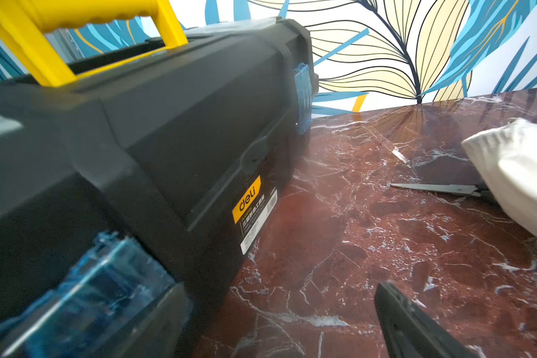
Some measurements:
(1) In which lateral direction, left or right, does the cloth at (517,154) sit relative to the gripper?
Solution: right
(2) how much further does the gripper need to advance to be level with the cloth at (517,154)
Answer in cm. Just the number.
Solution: 9
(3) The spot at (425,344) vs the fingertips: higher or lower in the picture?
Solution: lower
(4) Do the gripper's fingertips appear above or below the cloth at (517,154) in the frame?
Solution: below
